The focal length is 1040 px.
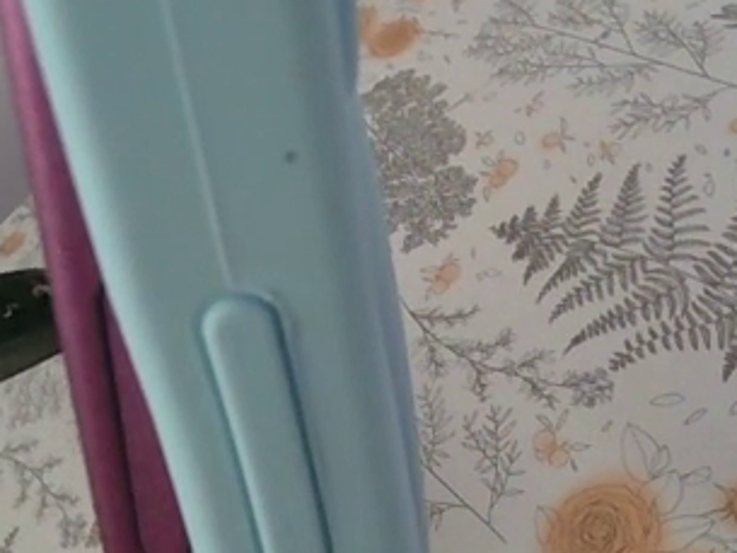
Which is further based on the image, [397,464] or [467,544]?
[467,544]

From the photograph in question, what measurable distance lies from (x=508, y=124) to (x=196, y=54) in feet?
1.569

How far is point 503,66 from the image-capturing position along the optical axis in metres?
0.538

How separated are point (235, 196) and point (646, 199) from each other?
416 millimetres

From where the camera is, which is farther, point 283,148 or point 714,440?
point 714,440

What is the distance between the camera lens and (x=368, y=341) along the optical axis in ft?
0.165

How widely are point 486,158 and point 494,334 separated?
10.3 cm

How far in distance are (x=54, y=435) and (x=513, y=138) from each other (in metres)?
0.283

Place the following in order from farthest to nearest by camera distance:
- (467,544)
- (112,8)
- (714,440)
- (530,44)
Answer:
(530,44) → (467,544) → (714,440) → (112,8)

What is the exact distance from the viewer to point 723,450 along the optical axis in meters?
0.359

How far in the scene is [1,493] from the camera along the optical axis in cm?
54.7

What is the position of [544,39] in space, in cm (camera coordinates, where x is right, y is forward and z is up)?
(9.0, 53.4, 11.7)

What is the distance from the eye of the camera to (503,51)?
21.44 inches

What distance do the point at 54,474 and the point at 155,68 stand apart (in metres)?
0.525

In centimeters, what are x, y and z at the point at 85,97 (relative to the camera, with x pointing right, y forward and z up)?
(-1.1, 4.4, 0.7)

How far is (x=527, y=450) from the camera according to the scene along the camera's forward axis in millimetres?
400

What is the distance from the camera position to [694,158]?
1.450 feet

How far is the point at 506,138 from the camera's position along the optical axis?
507mm

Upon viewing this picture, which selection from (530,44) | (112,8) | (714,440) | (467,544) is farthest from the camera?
(530,44)

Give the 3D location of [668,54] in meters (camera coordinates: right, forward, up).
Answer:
(0.139, 0.486, 0.101)

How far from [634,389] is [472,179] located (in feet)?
0.497

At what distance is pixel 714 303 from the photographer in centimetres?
39.6

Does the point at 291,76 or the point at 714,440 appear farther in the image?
the point at 714,440
